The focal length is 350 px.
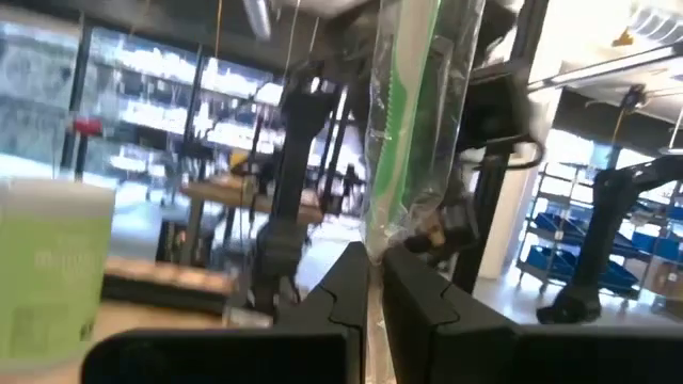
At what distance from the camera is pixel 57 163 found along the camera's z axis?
3983mm

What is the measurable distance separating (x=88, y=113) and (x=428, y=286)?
5.059m

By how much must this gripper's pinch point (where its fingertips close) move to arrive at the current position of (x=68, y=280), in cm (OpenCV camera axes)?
(-32.5, 7.8, 28.3)

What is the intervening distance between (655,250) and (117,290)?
5283mm

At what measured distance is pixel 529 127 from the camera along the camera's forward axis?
22.8cm

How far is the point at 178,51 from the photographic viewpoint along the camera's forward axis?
407.8 cm

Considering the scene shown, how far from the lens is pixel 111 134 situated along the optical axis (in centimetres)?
403.0

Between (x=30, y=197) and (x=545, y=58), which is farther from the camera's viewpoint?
(x=545, y=58)

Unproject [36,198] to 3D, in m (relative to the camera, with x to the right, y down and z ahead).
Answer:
(-0.326, 0.004, 0.363)

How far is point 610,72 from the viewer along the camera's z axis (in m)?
2.949

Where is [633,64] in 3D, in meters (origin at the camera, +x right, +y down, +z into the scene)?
(2.325, -1.049, 2.743)

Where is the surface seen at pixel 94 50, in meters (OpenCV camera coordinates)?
(-2.916, -1.693, 3.999)

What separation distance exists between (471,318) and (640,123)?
561.9cm

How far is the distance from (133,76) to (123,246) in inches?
94.66

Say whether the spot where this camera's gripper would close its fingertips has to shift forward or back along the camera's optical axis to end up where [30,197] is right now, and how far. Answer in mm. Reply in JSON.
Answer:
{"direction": "forward", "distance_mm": 252}

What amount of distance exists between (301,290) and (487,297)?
3.487 meters

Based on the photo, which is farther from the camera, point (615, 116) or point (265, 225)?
point (615, 116)

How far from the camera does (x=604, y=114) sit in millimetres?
4275

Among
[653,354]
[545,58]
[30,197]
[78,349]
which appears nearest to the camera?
[653,354]

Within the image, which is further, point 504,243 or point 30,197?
point 504,243

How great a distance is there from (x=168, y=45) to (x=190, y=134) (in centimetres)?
109.4

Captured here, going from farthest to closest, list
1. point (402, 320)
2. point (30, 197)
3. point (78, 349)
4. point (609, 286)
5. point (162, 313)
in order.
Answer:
1. point (609, 286)
2. point (162, 313)
3. point (78, 349)
4. point (30, 197)
5. point (402, 320)

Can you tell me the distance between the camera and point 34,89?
3.946 meters

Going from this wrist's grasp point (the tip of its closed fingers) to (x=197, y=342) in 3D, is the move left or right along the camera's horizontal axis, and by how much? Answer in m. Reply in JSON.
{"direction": "left", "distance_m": 0.025}

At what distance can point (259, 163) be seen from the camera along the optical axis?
199.1 centimetres

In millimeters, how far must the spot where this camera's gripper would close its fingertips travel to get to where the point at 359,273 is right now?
30

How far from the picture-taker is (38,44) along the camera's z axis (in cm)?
392.2
